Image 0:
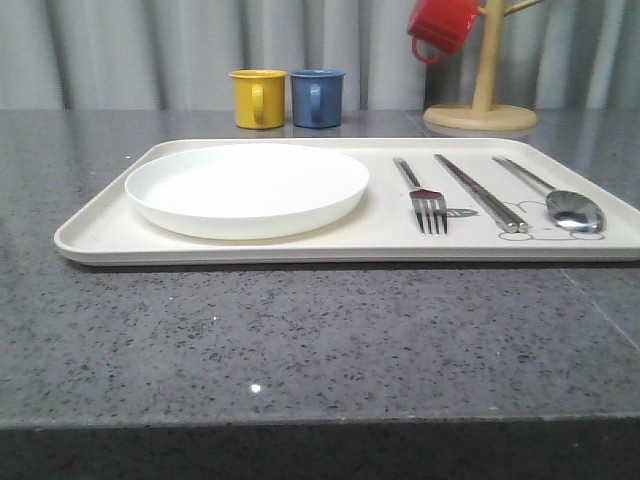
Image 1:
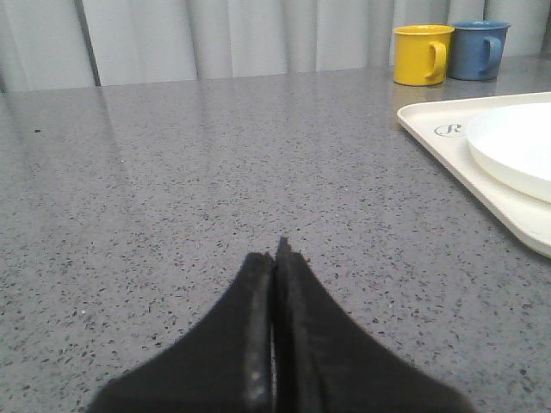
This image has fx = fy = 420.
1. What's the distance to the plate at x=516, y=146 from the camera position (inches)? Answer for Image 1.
14.1 inches.
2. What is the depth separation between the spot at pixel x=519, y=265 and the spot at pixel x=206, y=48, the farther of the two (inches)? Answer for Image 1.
17.4 inches.
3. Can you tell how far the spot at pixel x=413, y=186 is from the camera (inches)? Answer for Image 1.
12.4 inches.
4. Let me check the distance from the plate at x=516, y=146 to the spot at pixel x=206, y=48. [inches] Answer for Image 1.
18.9 inches.
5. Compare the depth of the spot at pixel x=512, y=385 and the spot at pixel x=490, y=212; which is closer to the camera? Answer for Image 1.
The spot at pixel x=512, y=385.
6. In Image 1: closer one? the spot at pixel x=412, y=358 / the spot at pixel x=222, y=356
The spot at pixel x=222, y=356.
